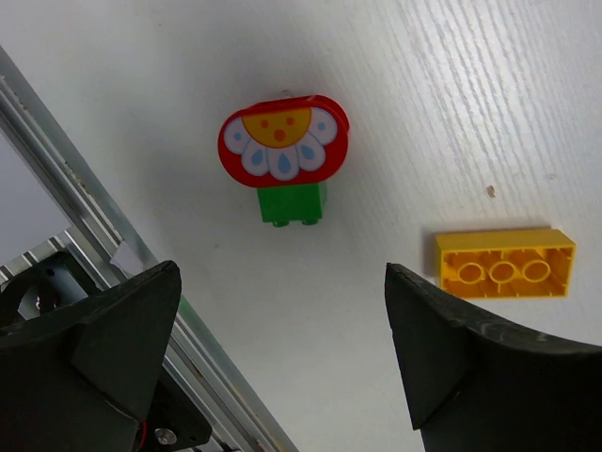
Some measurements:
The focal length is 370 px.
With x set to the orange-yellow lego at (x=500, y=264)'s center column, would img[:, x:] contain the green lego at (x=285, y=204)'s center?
no

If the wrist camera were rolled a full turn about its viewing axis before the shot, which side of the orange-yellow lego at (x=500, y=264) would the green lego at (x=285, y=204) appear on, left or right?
left

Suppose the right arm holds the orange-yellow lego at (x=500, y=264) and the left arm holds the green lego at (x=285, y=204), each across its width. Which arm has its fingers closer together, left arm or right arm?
left arm

